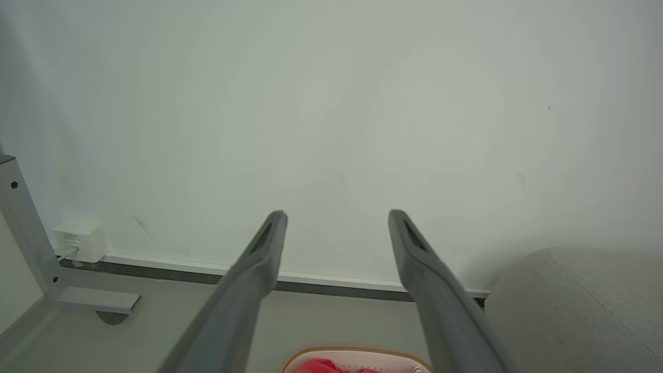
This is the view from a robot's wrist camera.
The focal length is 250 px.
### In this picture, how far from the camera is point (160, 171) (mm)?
About 556 mm

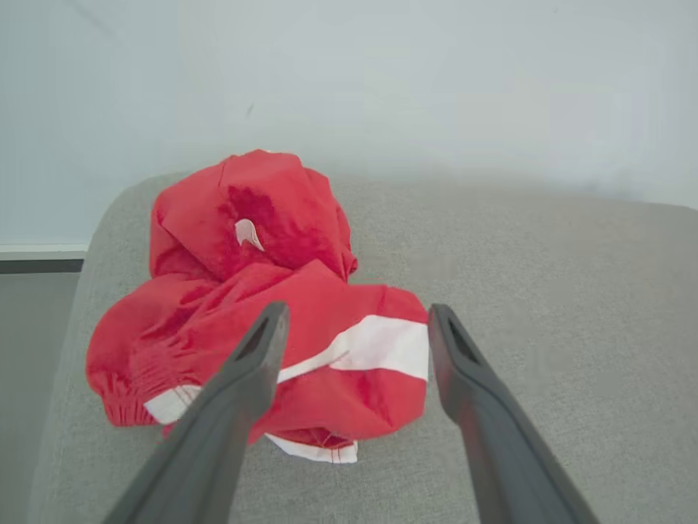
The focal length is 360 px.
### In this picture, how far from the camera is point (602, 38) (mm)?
About 435 mm

